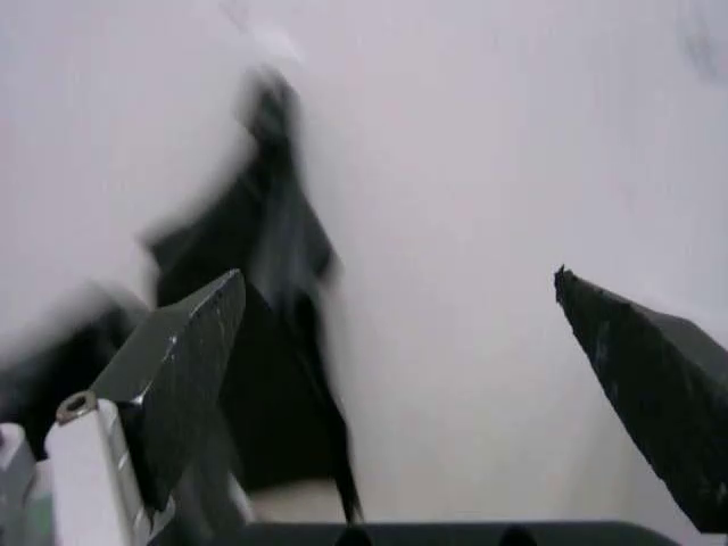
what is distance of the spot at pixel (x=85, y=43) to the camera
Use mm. The spot at pixel (x=85, y=43) sits about 413 mm away.
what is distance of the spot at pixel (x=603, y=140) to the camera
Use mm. The spot at pixel (x=603, y=140) sits about 458 mm away.
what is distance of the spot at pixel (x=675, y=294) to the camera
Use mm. The spot at pixel (x=675, y=294) sits about 501 mm away.
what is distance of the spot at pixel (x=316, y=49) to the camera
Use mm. The spot at pixel (x=316, y=49) sits about 424 mm away.
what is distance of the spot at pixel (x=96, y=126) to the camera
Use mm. The spot at pixel (x=96, y=126) sits about 429 mm away.
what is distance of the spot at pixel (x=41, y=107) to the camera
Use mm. The spot at pixel (x=41, y=107) sits about 423 mm away.
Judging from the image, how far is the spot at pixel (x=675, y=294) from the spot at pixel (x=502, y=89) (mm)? It comes to 330 mm.
